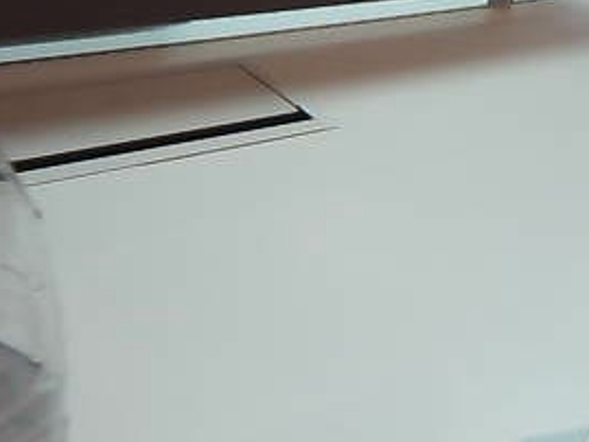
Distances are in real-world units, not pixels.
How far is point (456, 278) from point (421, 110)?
21.0 centimetres

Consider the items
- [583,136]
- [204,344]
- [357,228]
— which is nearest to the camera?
[204,344]

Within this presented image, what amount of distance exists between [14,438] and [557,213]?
17.70 inches

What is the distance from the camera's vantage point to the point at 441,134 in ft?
2.167

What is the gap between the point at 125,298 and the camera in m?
0.465

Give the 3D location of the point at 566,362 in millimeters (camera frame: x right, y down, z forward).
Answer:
(126, 66, 457)

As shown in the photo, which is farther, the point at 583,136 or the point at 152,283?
the point at 583,136

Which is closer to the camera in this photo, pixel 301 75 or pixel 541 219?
pixel 541 219

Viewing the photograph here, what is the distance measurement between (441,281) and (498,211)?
0.092m

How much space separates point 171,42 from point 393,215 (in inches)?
10.55

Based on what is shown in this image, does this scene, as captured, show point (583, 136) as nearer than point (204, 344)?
No

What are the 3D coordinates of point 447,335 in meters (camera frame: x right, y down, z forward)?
(0.073, 0.055, 0.467)

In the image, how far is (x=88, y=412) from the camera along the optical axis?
39.7cm

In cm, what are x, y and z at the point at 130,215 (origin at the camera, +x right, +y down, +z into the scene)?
(-8.6, -0.3, 52.9)

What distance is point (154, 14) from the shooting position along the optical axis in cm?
68.8

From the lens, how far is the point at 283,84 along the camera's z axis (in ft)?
2.297

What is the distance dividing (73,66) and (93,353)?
0.309 m

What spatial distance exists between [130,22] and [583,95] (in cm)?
34.1

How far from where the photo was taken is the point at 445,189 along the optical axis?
59.3 centimetres

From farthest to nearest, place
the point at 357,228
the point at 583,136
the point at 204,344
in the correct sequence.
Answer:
the point at 583,136
the point at 357,228
the point at 204,344

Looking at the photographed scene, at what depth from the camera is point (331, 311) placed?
1.553ft

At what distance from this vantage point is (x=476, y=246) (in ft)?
1.773

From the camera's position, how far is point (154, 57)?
2.351 ft
